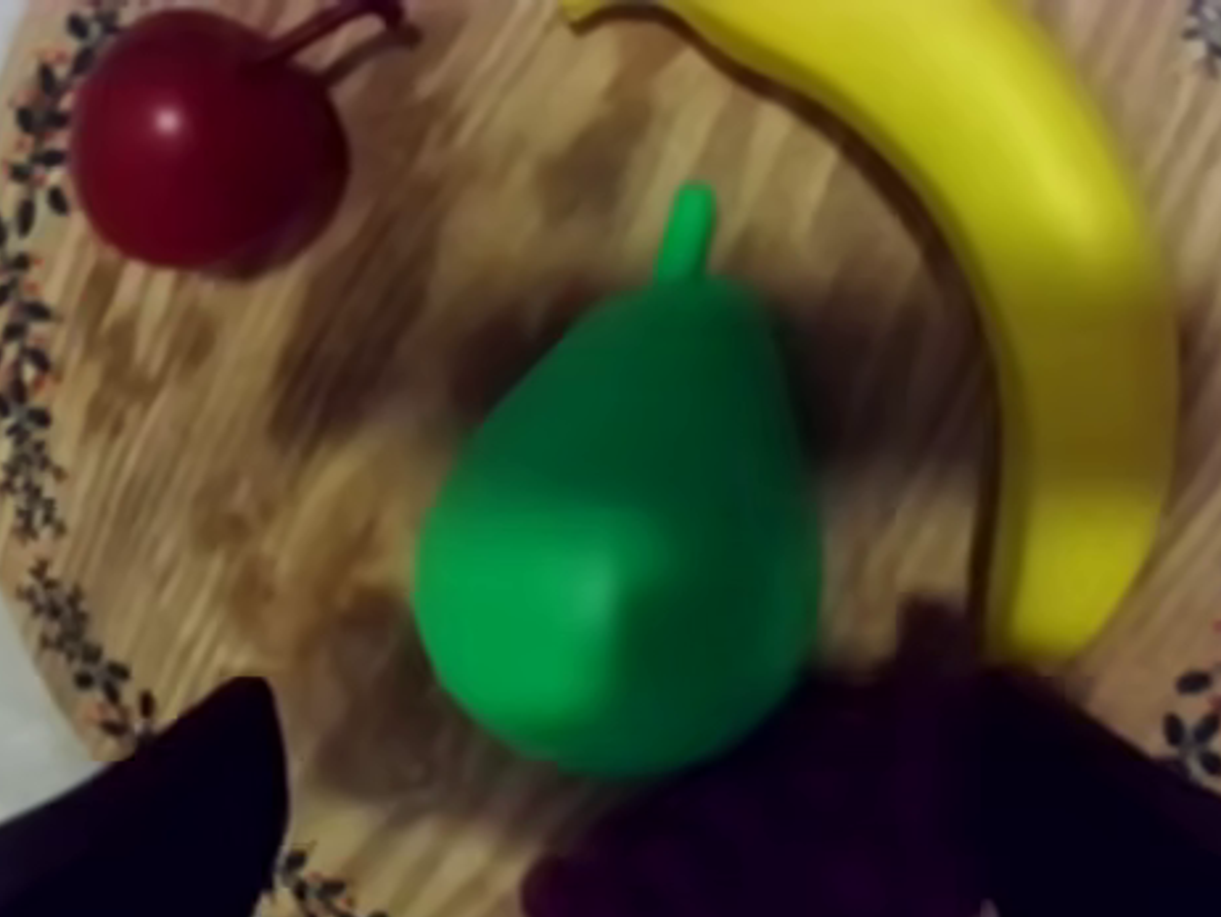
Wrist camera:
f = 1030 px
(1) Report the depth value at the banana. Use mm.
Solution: It's 147 mm away.
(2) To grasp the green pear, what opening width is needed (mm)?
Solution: Just about 77 mm.
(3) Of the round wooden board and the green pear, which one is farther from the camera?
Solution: The round wooden board, by depth.
